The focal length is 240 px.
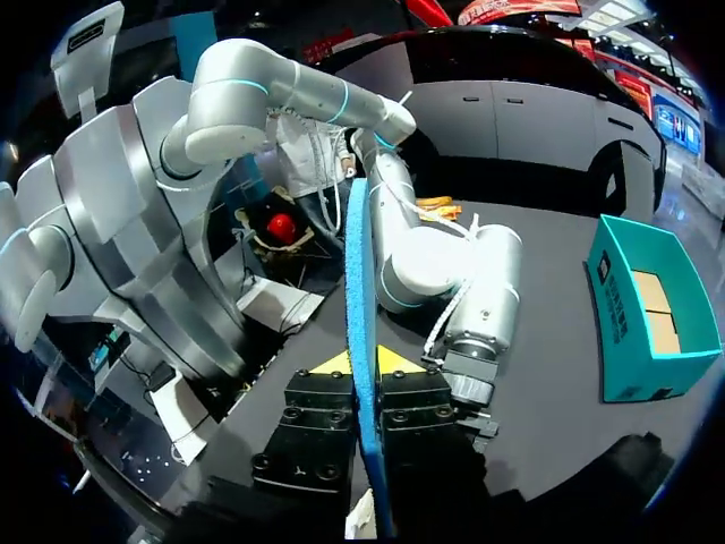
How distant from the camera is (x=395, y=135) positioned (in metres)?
0.503

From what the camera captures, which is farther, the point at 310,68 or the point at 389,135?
the point at 389,135

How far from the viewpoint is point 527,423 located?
0.232 meters

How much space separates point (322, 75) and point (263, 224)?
1.743 meters

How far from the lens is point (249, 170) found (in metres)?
1.931

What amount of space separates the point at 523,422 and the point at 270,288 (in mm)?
1043

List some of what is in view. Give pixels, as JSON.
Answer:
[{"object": "insole", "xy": [360, 283]}]

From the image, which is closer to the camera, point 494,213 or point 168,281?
point 168,281

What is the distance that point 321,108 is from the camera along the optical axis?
352 mm

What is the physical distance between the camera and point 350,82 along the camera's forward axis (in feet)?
6.940

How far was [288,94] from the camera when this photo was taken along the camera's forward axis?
0.962 feet

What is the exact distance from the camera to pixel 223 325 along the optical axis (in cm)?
65.0

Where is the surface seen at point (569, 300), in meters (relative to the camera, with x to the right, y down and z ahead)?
(0.430, 0.082, 0.366)

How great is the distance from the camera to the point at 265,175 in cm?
199.7

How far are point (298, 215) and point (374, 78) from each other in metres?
1.663

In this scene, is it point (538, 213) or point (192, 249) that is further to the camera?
point (538, 213)

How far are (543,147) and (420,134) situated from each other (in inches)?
49.41

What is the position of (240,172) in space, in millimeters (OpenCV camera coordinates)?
(-1129, -807, 1868)
